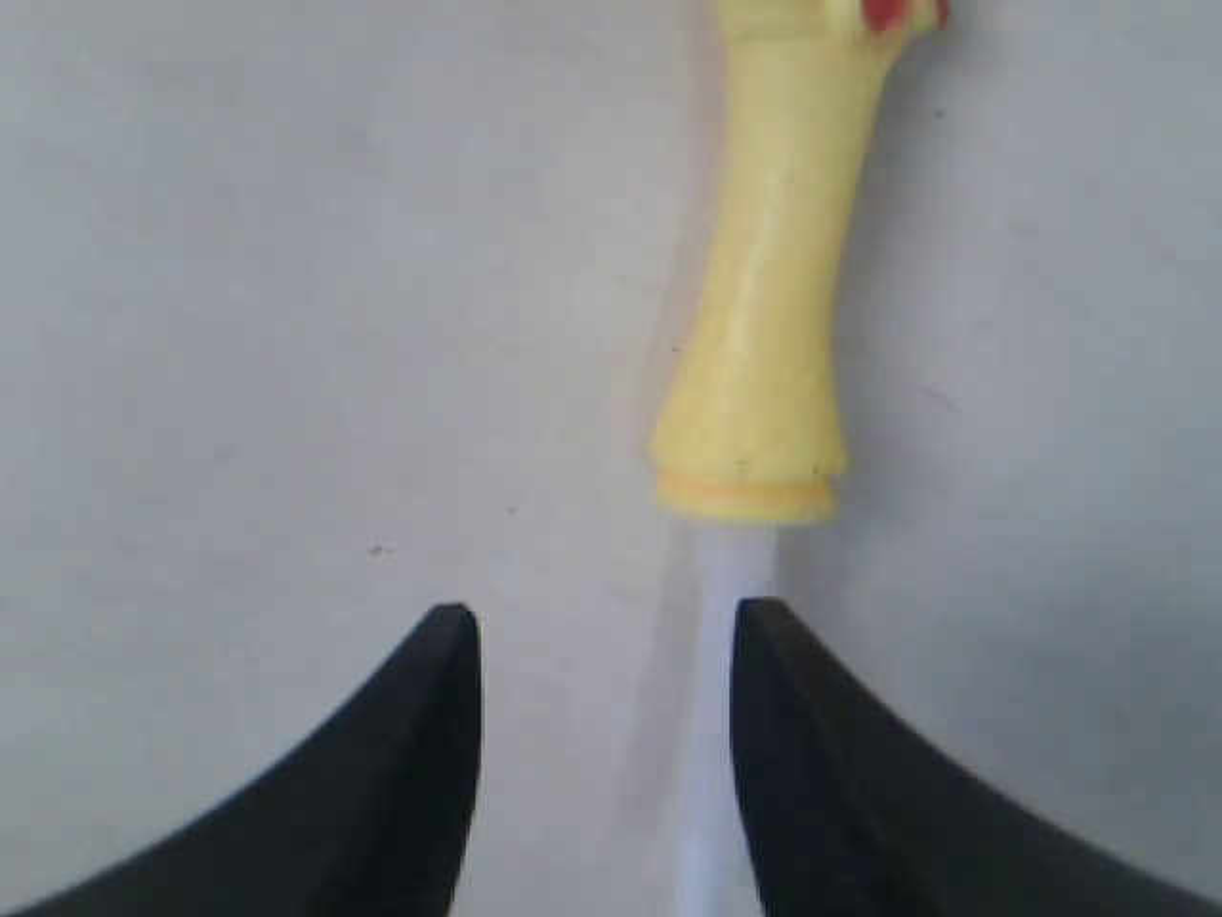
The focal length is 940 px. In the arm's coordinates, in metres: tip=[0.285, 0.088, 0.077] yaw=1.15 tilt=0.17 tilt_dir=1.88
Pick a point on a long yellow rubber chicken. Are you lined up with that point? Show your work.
Long yellow rubber chicken: pixel (749, 447)
Spot straight below the gripper: (545, 457)
Offset right in the image ≈ 0.037 m
Offset up in the image ≈ 0.012 m
Image right, in the arm's axes = (cos(yaw), sin(yaw)) = (cos(1.15), sin(1.15)) = (0.408, 0.913)
Image up, in the arm's axes = (-sin(yaw), cos(yaw)) = (-0.913, 0.408)
Move = offset right · image right + offset up · image up = 0.037 · (0.408, 0.913) + 0.012 · (-0.913, 0.408) = (0.004, 0.039) m
Target = tip + move = (0.285, 0.088) + (0.004, 0.039) = (0.289, 0.127) m
Distance to move = √(0.004² + 0.039²) = 0.039 m
Lined up (within 0.02 m)? 0.039 ≥ 0.02, so no
